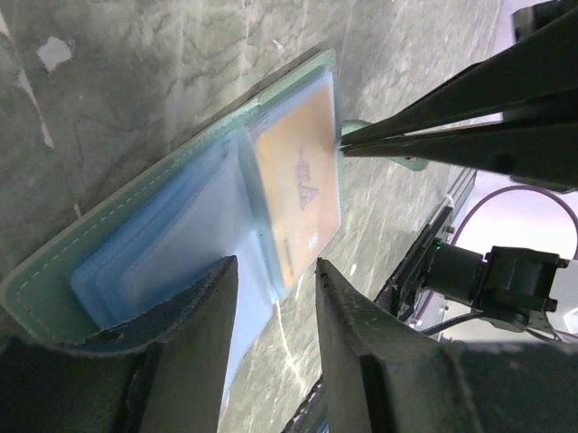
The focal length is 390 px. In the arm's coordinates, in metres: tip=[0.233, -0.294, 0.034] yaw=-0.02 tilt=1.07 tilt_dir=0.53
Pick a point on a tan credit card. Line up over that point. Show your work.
Tan credit card: at (296, 143)
Spot straight below the gripper: (239, 252)
Offset right in the image ≈ 0.035 m
Offset up in the image ≈ 0.038 m
Image right, in the arm's axes = (cos(yaw), sin(yaw)) = (cos(-0.02), sin(-0.02)) = (1.000, -0.020)
Image up, in the arm's axes = (-sin(yaw), cos(yaw)) = (0.020, 1.000)
Move = offset right × image right + offset up × image up = 0.035 × (1.000, -0.020) + 0.038 × (0.020, 1.000) = (0.036, 0.037) m
Goal = tip + move = (0.233, -0.294) + (0.036, 0.037) = (0.269, -0.257) m
Distance to move = √(0.036² + 0.037²) = 0.052 m
Already lined up (within 0.02 m)? 0.052 ≥ 0.02, so no
